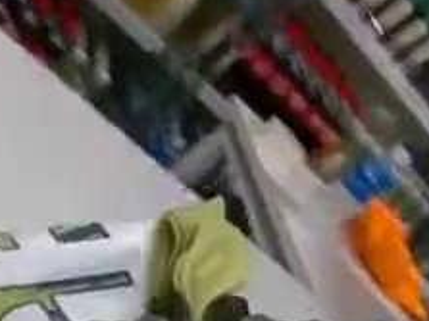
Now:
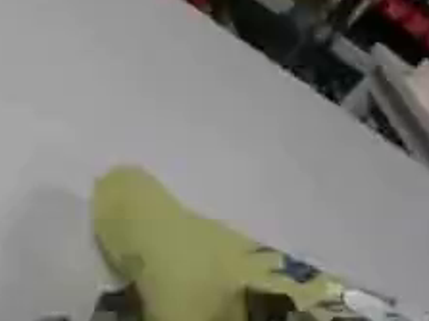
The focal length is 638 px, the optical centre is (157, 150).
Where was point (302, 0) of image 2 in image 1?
[173, 43]
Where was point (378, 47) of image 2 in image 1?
[235, 100]
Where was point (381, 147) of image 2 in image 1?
[187, 201]
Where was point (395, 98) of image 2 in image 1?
[240, 152]
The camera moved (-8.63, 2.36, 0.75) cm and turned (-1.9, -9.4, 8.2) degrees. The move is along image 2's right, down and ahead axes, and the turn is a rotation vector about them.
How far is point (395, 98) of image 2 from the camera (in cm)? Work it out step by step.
In image 1: (240, 152)
Lens distortion: small
Corrected for the turn = (240, 152) rotated by (1.9, 9.4, -8.2) degrees = (347, 111)
Shift in x = 347 − 395 = -48 px
Pixels from centre = 347 − 157 = 190 px
Depth = (focal length × move right − pixels from centre × move ahead) ÷ shift = (638 × (-8.63) − 190 × 0.75) ÷ (-48) = (-5505.94 − 142.5) ÷ (-48) = -5648.44 ÷ (-48) = 117.7 cm
